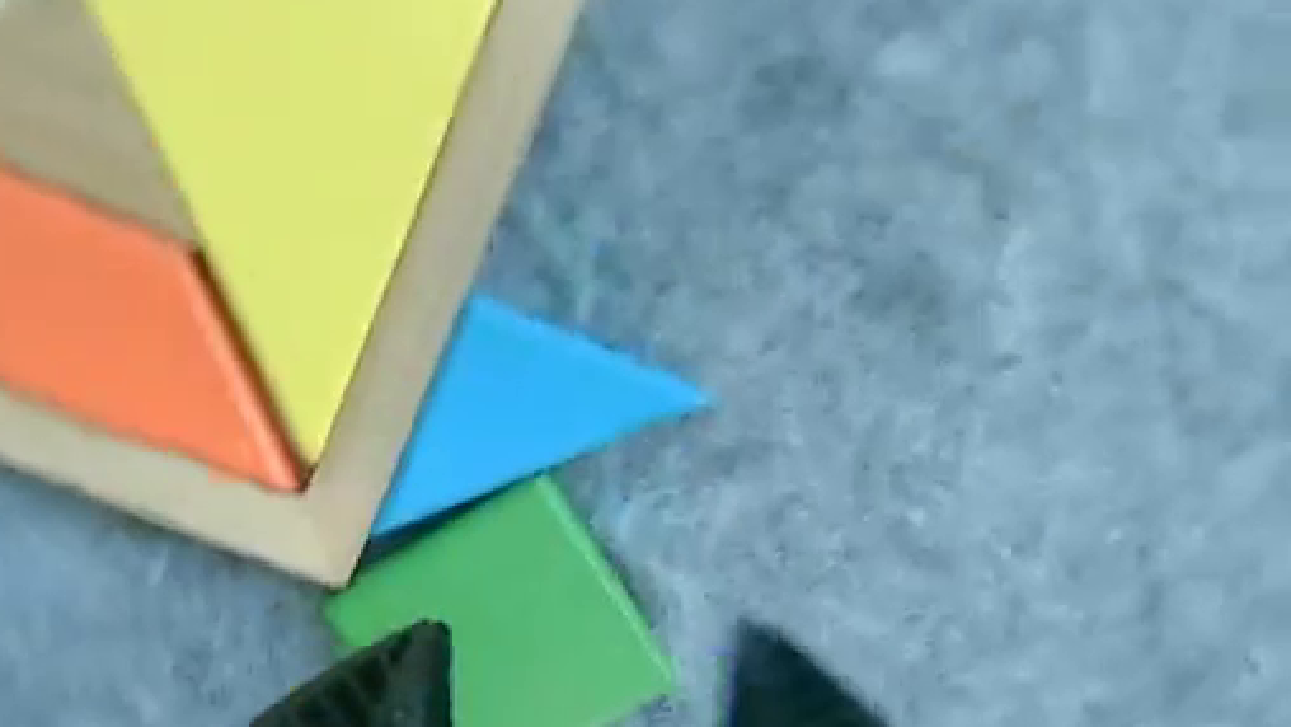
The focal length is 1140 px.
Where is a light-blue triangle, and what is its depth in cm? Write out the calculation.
Location: (519, 405)
Opposite edges: (472, 300), (541, 469)
Size in pixels = sqrt((541 - 472)^2 + (469 - 300)^2) = 183 px
Actual size: about 2.4 cm
Distance = focal length * actual size / size in pixels = 1140 * 2.4 / 183 = 15.0 cm
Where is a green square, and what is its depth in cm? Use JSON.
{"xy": [506, 634], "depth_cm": 15.3}
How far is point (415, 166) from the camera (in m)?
0.142
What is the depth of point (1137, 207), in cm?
15.7
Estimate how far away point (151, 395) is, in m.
0.146
